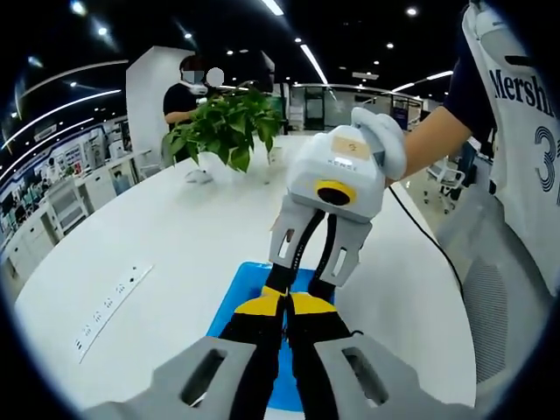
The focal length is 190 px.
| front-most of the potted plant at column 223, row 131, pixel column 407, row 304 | pixel column 407, row 304 |
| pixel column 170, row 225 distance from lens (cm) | 40.7 |
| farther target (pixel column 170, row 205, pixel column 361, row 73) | pixel column 361, row 73 |
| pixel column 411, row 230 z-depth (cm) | 35.6 |
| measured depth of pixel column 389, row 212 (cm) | 43.0 |
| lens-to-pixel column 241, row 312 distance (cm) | 8.3 |
